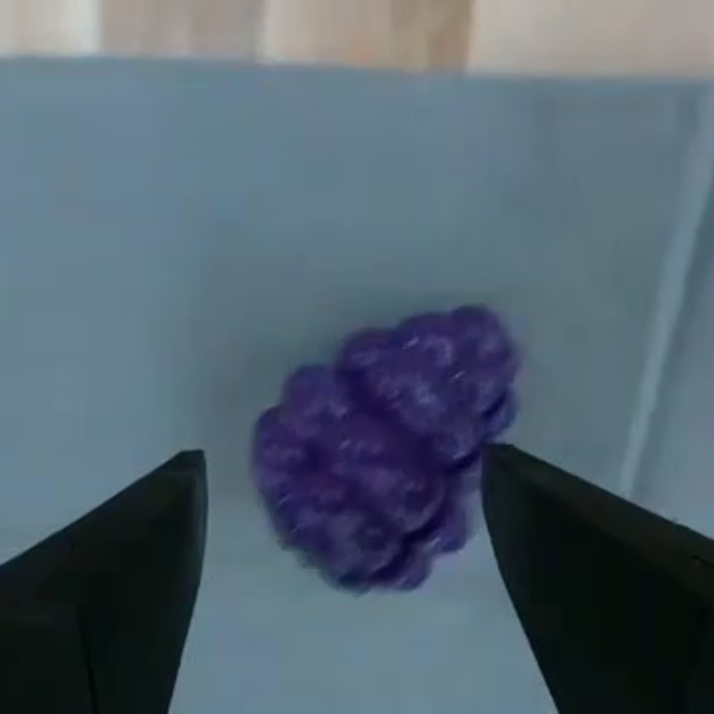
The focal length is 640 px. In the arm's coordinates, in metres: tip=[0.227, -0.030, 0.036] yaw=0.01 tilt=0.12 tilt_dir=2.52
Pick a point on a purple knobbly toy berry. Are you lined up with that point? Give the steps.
Purple knobbly toy berry: at (393, 447)
Where the gripper would land: (344, 417)
Error right in the picture ≈ 0.011 m
Error up in the picture ≈ -0.005 m
Picture right, in the arm's axes = (cos(yaw), sin(yaw)) = (cos(0.01), sin(0.01)) = (1.000, 0.010)
Picture up, in the arm's axes = (-sin(yaw), cos(yaw)) = (-0.010, 1.000)
Move = error right × picture right + error up × picture up = 0.011 × (1.000, 0.010) + (-0.005) × (-0.010, 1.000) = (0.011, -0.005) m
Target = tip + move = (0.227, -0.030) + (0.011, -0.005) = (0.238, -0.035) m
Length of the move = √(0.011² + (-0.005)²) = 0.012 m
Lined up (within 0.02 m)? 0.012 < 0.02, so yes
